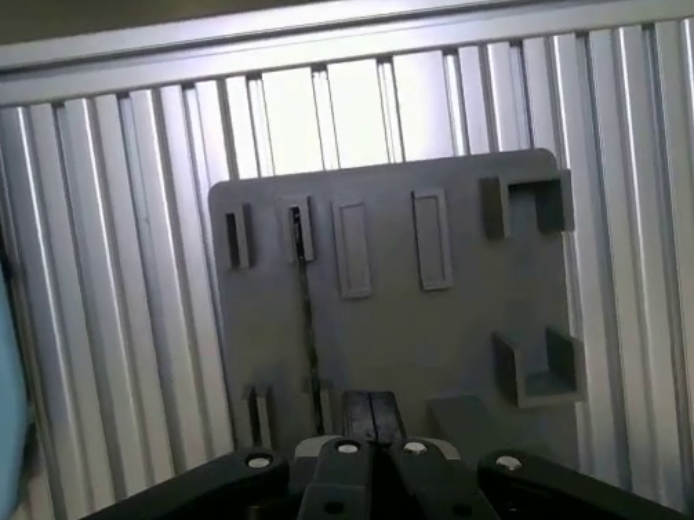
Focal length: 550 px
The spot at column 117, row 323 is at a depth of 13 in.
The actual distance between the spot at column 593, row 93 and the spot at column 104, row 142 is close to 12 in.
From the lens, the spot at column 104, row 142 is about 13 in away.
From where the picture was taken, the spot at column 457, row 51 is about 13 in away.
From the lens, the spot at column 486, row 142 is about 13 in away.
Relative to the camera, the spot at column 520, row 261 sits at a depth of 13 in.
